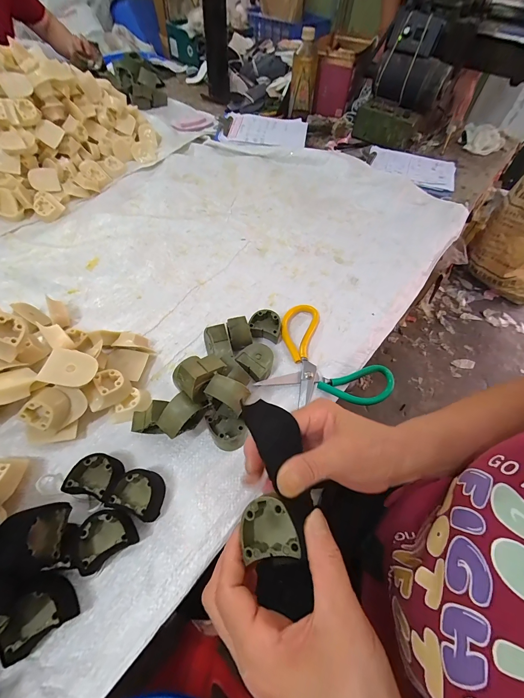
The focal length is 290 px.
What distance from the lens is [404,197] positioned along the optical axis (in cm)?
61.7

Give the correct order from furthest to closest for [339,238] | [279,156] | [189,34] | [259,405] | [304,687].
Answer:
[189,34] > [279,156] > [339,238] > [259,405] > [304,687]

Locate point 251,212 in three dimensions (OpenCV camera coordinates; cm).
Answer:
(-2.1, -27.0, 58.4)

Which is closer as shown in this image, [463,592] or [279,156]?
[463,592]

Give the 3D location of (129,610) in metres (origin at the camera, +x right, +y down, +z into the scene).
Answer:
(-0.117, 0.232, 0.261)

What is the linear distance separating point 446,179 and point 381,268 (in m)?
0.36

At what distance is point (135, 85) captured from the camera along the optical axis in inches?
30.24

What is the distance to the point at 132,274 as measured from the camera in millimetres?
476

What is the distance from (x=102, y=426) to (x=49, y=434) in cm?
5.0

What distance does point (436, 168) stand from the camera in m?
0.69

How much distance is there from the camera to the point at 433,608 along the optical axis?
7.15 inches

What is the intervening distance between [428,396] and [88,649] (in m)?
1.20

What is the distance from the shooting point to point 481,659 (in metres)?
0.14

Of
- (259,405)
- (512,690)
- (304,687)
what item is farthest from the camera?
(259,405)

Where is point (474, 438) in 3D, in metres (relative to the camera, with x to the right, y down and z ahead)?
(0.185, 0.078, 0.256)

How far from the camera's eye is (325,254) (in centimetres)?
53.4

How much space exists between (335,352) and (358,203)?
1.222ft

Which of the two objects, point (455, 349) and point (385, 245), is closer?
point (385, 245)

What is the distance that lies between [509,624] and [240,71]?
1.21m

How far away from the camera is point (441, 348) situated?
1284 millimetres

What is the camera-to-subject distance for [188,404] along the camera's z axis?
0.31 meters

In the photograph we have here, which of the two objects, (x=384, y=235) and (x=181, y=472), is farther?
(x=384, y=235)

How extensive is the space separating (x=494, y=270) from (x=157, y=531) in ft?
5.71
